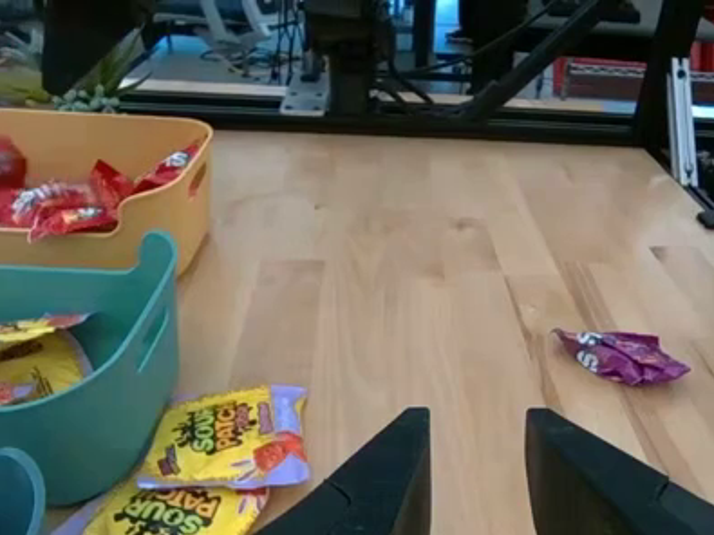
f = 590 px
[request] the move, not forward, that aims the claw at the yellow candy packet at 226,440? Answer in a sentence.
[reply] The alignment correction needed for the yellow candy packet at 226,440 in the gripper's frame is 11.6 cm left and 9.7 cm down.
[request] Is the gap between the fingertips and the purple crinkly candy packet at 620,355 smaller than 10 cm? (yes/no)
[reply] no
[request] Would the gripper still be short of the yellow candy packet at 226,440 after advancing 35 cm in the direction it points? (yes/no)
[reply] no
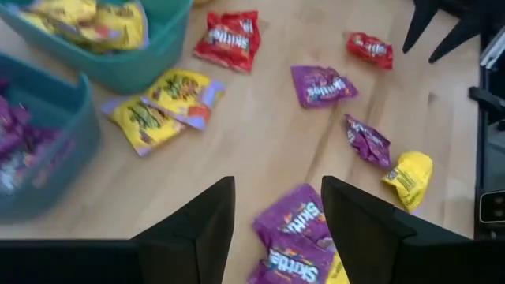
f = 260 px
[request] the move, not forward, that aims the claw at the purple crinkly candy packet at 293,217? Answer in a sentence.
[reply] The alignment correction needed for the purple crinkly candy packet at 293,217 in the gripper's frame is 3.2 cm right and 11.3 cm down.
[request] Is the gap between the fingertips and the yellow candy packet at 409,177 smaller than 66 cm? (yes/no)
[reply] yes
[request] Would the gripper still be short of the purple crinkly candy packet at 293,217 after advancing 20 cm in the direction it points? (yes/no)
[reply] no
